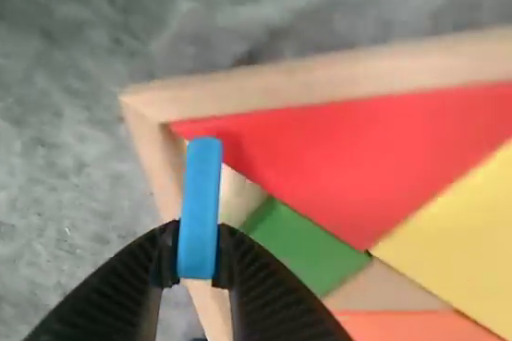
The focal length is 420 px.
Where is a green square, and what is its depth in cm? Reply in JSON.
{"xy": [304, 247], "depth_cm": 13.4}
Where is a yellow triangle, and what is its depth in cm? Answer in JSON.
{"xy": [457, 252], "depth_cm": 12.9}
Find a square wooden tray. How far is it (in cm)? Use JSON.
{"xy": [159, 154], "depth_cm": 13.1}
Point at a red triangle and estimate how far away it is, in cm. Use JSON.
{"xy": [355, 158], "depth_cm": 11.6}
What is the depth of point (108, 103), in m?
0.130
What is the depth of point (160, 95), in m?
0.116
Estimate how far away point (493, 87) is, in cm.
10.1
